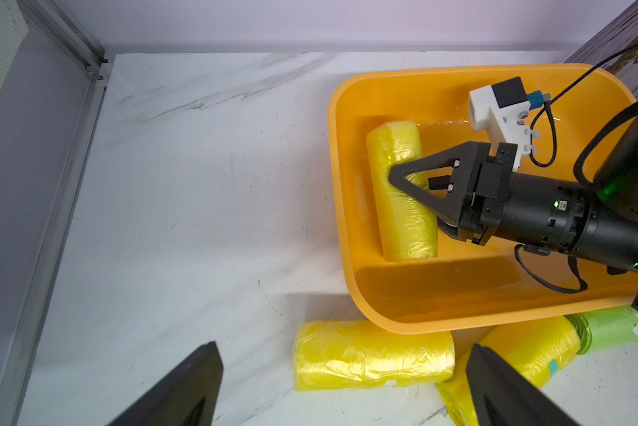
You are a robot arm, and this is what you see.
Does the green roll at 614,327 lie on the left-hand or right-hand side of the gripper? right
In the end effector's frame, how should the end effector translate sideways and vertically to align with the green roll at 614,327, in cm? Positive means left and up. -23.3, -9.6
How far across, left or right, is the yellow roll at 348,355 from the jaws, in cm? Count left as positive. 0.6
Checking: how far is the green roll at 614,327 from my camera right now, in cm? 22.7
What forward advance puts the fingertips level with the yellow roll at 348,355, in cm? 7.7
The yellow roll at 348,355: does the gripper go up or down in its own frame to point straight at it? down
